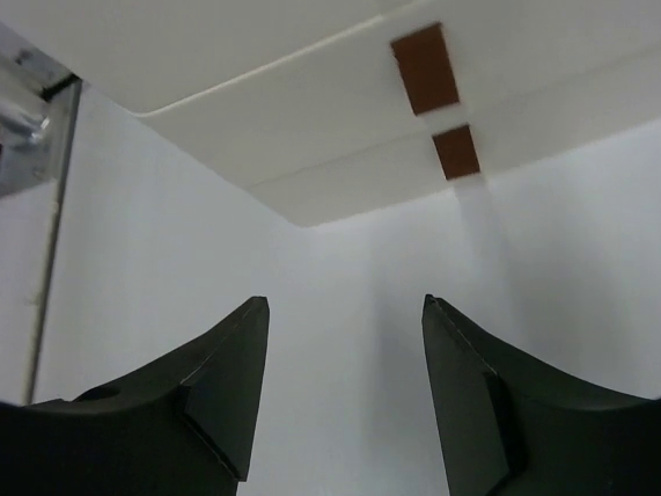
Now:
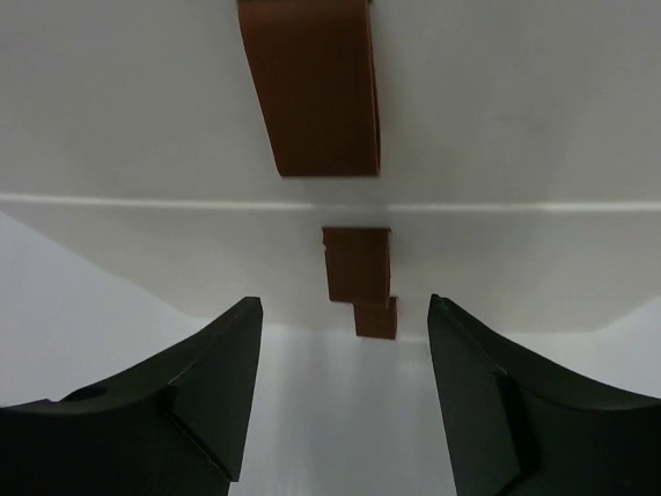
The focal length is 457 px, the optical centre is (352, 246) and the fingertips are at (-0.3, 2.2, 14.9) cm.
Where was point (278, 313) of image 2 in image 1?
[356, 200]
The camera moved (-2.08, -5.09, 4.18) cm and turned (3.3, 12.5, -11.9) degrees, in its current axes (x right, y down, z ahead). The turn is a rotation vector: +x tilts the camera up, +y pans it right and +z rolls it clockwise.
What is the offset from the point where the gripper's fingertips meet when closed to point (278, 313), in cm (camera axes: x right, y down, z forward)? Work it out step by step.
Match in image 1: (356, 200)
Lens distortion: small
Without the rotation = (356, 200) rotated by (-3.3, -12.5, 11.9) degrees = (263, 217)
Disparity in y = 217 − 313 = -96 px
Pixels from centre = 217 − 246 = -29 px
Depth = (focal length × move down − pixels from centre × move ahead) ÷ disparity = (457 × (-5.09) − (-29) × 4.18) ÷ (-96) = (-2326.13 − (-121.22)) ÷ (-96) = -2204.91 ÷ (-96) = 23.0 cm
Right of the camera = (x − centre x) × depth ÷ focal length = (278 − 352) × 23.0 ÷ 457 = -3.7 cm
Down from the camera = (y − centre y) × depth ÷ focal length = (313 − 246) × 23.0 ÷ 457 = 3.4 cm
From the fingertips = (right, down, depth) − fingertips = (-3.7, 3.4, 23.0) − (-0.3, 2.2, 14.9) = (-3.4, 1.2, 8.1) cm
Between the fingers? no
